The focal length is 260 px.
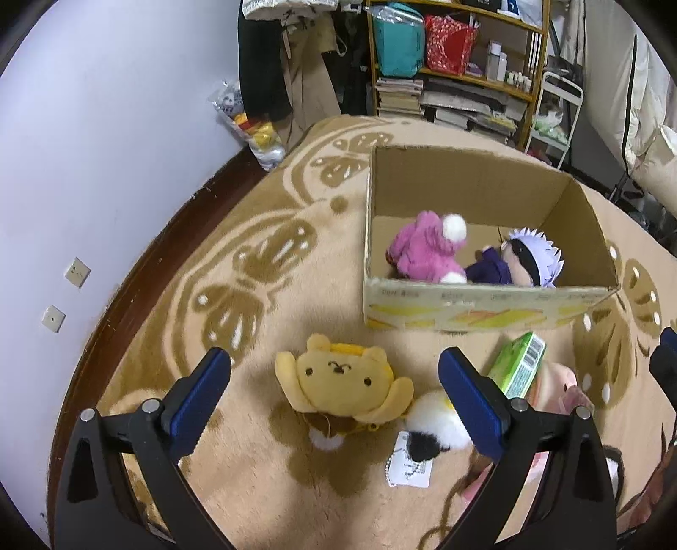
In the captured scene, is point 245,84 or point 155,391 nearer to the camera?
point 155,391

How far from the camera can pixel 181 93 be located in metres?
0.697

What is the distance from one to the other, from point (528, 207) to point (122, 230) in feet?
3.793

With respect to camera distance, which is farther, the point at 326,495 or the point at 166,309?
the point at 166,309

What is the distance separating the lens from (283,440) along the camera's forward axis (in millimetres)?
199

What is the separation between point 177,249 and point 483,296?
1155 millimetres

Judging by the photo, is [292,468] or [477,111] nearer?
[292,468]

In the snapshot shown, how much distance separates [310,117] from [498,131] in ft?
2.716

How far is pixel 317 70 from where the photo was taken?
79.7 centimetres

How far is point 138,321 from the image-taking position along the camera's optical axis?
0.825 metres

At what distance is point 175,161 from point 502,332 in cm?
115.5

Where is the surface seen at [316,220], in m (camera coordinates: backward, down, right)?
(-0.326, -0.071, -0.023)

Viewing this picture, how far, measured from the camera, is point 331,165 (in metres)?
0.415

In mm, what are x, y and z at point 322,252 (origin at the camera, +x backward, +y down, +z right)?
(-303, -27, -14)

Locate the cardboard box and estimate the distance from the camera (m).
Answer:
(486, 313), 0.182 m

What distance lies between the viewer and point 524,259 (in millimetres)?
211

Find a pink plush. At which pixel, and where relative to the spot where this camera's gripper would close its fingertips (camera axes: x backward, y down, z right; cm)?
(423,250), offset (-6.1, -5.5, 6.8)

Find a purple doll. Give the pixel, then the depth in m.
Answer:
(520, 262), 0.213 m

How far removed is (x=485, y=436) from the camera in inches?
2.43

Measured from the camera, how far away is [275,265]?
0.304m

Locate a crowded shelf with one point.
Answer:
(457, 63)
